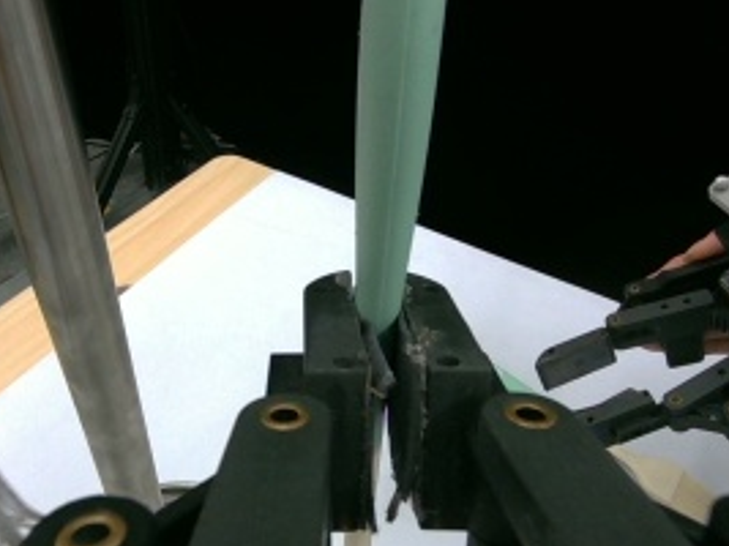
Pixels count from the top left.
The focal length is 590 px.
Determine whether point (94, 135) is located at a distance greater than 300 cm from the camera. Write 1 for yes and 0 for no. 0
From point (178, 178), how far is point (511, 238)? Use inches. approx 35.6 in
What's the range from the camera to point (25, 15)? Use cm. The depth is 9.6 cm.
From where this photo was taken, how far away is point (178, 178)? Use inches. Around 63.5 in.
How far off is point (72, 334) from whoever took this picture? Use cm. Around 14.6 cm.
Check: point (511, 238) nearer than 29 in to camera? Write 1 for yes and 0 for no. 0
